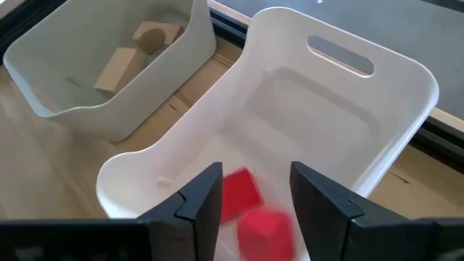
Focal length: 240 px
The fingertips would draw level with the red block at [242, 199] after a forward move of 61 millimetres.
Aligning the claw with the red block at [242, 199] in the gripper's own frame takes 6 millimetres left and 61 millimetres down.
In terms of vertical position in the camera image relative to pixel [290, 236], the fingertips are further up.
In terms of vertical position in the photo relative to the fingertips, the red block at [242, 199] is further down.
